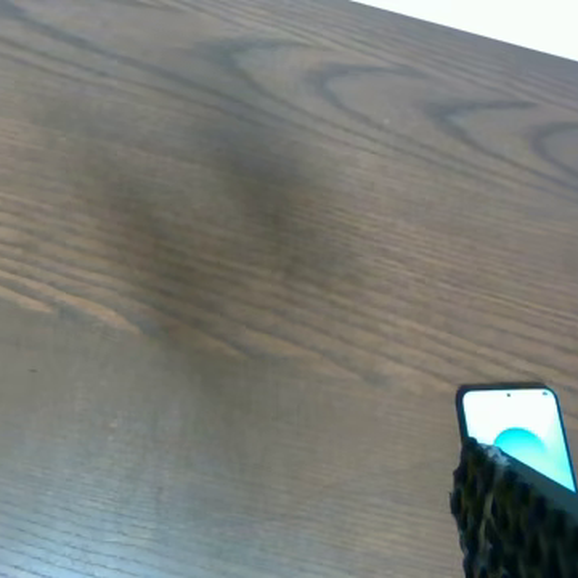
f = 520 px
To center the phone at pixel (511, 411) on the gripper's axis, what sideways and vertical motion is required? 0.205 m to the right and 0.169 m down
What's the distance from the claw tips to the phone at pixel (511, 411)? about 0.347 m
